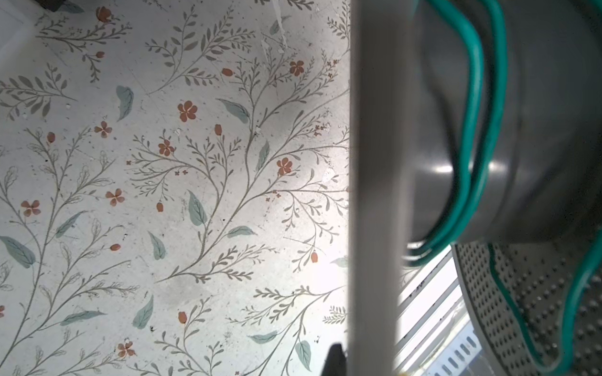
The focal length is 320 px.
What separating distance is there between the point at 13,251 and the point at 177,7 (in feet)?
0.775

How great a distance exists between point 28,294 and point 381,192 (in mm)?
371

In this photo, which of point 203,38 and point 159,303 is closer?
point 203,38

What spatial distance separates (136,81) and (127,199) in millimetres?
97

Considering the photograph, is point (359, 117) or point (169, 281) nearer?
point (359, 117)

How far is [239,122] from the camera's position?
31.1cm

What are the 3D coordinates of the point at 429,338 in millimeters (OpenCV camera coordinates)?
(149, 161, 354)

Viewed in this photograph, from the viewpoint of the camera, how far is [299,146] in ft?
1.042

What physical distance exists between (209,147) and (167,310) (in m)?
0.149

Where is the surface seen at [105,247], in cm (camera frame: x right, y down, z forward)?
(-16.8, 4.8, 31.8)

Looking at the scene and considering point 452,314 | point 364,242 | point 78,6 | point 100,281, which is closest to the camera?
point 364,242

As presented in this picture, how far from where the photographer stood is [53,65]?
29.6 centimetres

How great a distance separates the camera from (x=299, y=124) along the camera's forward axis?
31.5cm

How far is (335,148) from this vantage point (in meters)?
0.320

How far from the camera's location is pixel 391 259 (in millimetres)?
49

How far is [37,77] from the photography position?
29.7 centimetres

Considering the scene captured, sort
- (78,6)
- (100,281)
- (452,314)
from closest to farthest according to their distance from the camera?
(78,6) → (100,281) → (452,314)

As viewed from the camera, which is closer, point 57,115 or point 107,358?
point 57,115

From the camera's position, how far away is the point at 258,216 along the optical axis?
1.062 feet

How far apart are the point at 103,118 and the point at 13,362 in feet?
0.697

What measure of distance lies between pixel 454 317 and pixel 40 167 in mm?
423

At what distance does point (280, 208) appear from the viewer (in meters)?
0.324

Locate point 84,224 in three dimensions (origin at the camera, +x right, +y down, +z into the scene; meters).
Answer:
(-0.183, 0.028, 0.315)
